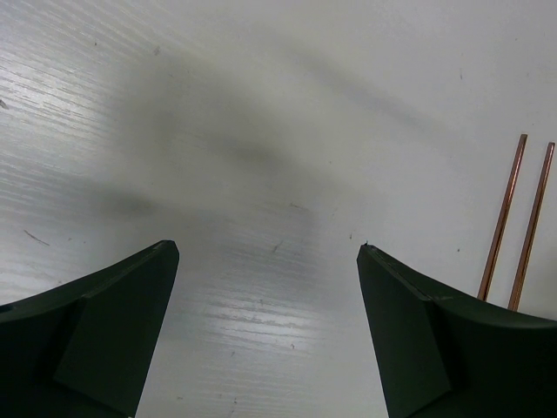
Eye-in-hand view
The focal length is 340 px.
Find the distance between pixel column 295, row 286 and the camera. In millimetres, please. ~207 millimetres.
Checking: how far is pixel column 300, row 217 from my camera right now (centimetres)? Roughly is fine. ~20 centimetres.
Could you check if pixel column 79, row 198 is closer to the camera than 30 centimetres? Yes.
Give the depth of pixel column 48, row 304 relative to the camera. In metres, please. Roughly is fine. ~0.08 metres.
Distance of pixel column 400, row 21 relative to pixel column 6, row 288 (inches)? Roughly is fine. ~9 inches.
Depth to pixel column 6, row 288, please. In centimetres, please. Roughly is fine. ~15 centimetres.
